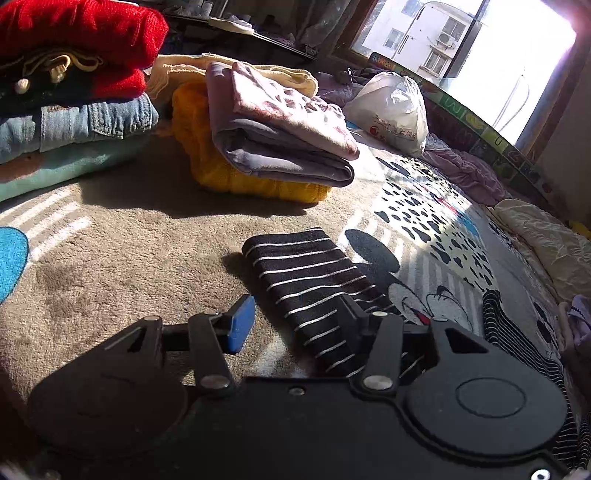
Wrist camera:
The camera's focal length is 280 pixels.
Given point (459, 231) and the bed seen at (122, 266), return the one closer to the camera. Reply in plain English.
The bed seen at (122, 266) is nearer the lens.
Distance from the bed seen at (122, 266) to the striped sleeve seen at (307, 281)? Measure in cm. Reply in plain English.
Straight line: 13.8 cm.
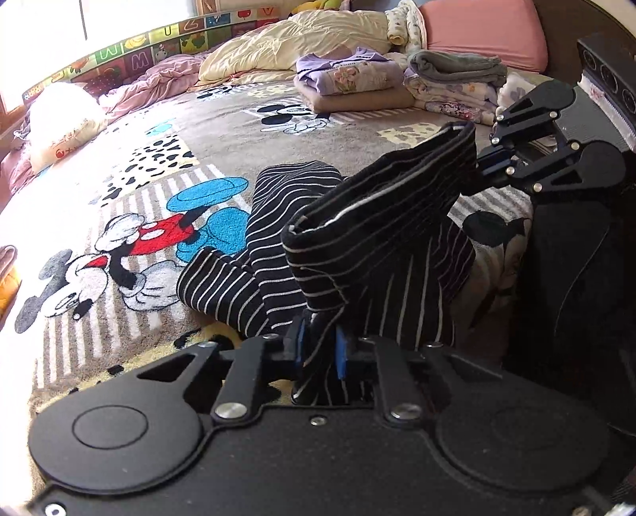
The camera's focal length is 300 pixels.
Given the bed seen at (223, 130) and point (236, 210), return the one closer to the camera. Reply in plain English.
Point (236, 210) is nearer the lens.
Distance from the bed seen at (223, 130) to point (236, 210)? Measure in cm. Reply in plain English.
Straight line: 33.3 cm.
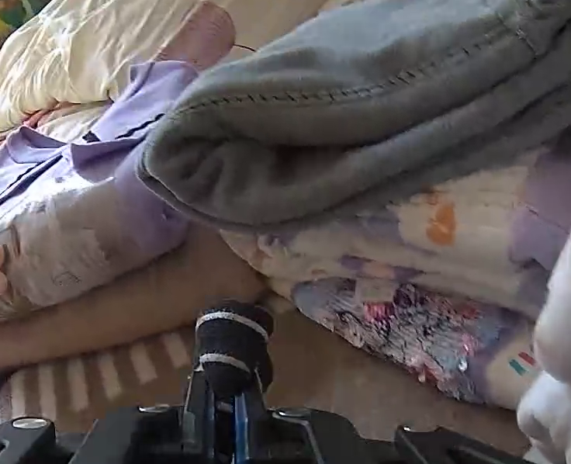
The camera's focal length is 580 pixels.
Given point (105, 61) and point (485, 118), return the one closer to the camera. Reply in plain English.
Point (485, 118) is nearer the lens.
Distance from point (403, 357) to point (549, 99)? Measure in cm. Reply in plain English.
Straight line: 12.6 cm.
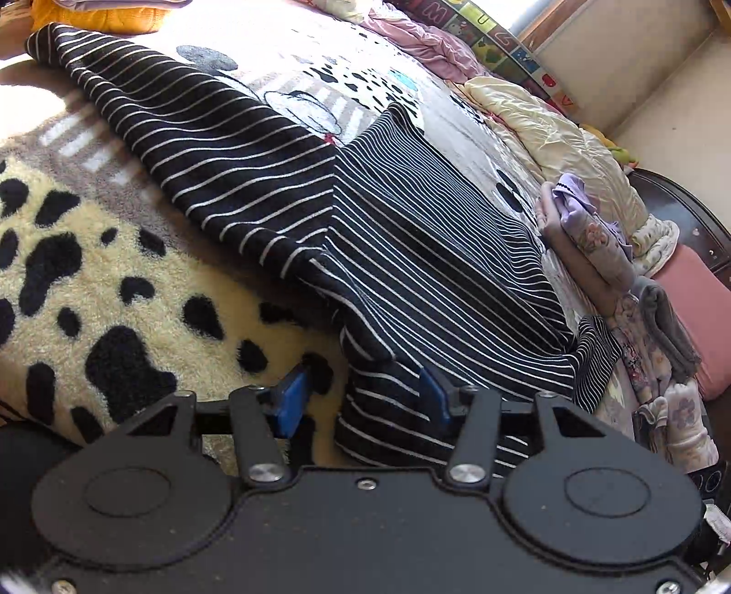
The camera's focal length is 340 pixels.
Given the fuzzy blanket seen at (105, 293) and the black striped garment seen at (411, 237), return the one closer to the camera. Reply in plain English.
The fuzzy blanket is nearer the lens.
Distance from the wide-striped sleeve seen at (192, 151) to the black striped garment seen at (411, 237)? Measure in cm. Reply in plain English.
Straight line: 16.1 cm.
